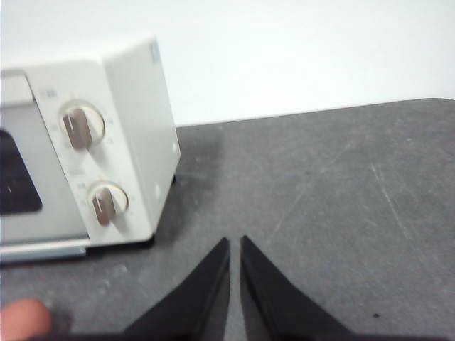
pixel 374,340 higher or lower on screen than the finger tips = lower
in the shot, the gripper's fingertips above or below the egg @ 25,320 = above
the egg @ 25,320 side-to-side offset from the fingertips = 0.159 m to the left
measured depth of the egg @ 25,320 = 0.243 m
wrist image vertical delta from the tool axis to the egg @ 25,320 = 0.123 m down
